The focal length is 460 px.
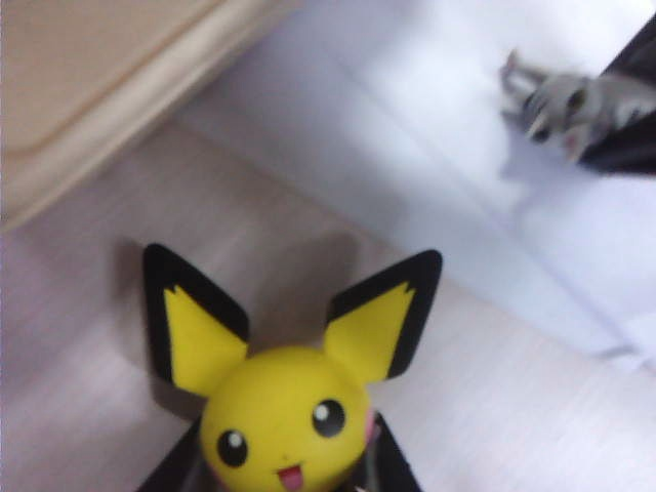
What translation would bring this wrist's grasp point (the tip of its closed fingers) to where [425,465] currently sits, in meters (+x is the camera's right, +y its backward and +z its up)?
(0.030, -0.012, -0.012)

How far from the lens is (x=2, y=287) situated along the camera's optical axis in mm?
98

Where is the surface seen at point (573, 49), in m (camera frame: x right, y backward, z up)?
(0.064, -0.127, 0.054)

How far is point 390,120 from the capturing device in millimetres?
116

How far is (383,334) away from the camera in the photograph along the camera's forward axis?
3.64 inches

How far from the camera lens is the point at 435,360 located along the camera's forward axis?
0.365 ft

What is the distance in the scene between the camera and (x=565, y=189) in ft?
0.398

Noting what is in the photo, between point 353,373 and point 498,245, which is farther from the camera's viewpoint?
point 498,245

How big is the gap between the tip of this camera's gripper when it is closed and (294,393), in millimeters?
22

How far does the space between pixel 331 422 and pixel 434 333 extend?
4.3cm

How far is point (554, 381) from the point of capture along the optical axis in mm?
115

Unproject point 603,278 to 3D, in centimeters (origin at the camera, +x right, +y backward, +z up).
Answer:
(6.8, -12.0, -0.8)

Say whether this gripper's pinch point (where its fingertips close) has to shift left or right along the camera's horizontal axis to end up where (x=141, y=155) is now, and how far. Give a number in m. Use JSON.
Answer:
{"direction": "left", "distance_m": 0.035}

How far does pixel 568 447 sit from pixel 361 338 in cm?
6.3

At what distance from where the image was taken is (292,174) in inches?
4.36

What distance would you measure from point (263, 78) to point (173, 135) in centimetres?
2.5

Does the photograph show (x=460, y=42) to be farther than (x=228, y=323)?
Yes

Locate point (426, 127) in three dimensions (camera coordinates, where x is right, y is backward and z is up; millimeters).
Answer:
(23, -117, 30)

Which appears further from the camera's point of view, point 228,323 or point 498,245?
point 498,245

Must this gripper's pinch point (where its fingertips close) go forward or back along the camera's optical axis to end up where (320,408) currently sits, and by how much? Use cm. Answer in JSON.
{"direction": "back", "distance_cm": 1.8}

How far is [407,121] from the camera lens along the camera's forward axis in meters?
0.117

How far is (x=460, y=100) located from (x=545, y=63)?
27mm

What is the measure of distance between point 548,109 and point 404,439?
0.291 ft

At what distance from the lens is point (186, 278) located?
0.311ft

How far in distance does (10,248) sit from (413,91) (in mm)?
99
